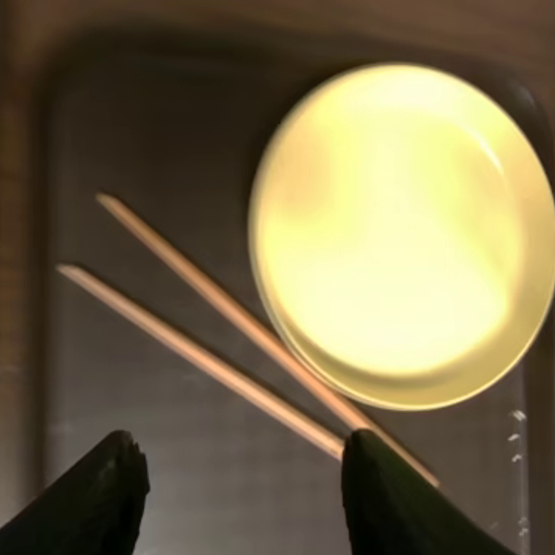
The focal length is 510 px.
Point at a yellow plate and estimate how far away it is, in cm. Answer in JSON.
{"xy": [405, 222], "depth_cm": 28.5}
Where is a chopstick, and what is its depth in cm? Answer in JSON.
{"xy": [225, 304], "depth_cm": 26.0}
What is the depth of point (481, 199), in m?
0.295
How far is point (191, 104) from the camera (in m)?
0.260
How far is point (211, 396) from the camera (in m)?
0.257
